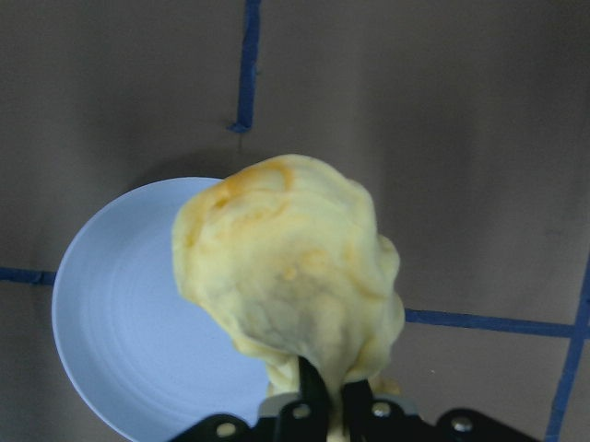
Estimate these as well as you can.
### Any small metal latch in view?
No.

### the depth at the spot at pixel [134, 98] (centimetres)? No need to be exact. Number only.
28

### Report the point-to-point distance between the plate at pixel [120, 314] and the spot at pixel [519, 75]. Report lengths in centimetres. No need to be exact. Number only. (Use 'can't see it' if it's out of view.)
31

